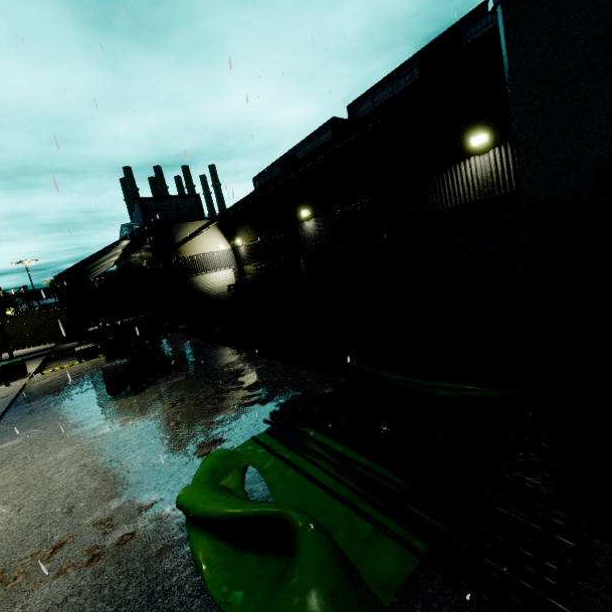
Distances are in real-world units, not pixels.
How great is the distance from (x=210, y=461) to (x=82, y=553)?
6.42 feet

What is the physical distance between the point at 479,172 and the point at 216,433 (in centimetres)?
1075

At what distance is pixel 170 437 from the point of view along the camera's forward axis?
7414mm

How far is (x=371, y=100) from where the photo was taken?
16192 mm

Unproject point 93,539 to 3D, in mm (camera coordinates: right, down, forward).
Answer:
(-3107, 3404, 4777)

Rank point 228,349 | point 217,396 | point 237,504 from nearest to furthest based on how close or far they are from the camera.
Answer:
point 237,504 → point 217,396 → point 228,349

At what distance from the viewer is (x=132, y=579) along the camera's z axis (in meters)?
3.96

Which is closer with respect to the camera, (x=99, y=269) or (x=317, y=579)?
(x=317, y=579)

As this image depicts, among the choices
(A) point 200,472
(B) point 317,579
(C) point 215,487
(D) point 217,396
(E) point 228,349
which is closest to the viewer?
(B) point 317,579

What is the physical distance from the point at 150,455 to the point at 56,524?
1743 mm

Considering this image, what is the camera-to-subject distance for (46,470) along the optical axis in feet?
23.6

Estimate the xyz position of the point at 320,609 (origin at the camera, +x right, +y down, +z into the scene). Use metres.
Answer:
(0.11, 2.49, 2.69)

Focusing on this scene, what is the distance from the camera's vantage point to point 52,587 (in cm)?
411

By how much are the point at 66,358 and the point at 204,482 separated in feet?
92.7

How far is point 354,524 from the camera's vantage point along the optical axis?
12.9ft

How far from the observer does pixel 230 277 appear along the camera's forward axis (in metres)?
27.0

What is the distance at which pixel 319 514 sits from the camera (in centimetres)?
421

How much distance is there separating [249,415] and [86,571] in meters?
3.80

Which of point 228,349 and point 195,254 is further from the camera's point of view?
point 195,254

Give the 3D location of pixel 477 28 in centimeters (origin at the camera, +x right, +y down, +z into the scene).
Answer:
(639, -1035, 1178)

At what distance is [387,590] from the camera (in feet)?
10.3

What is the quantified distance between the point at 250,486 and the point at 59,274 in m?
21.6

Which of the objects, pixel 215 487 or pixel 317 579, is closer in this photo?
pixel 317 579
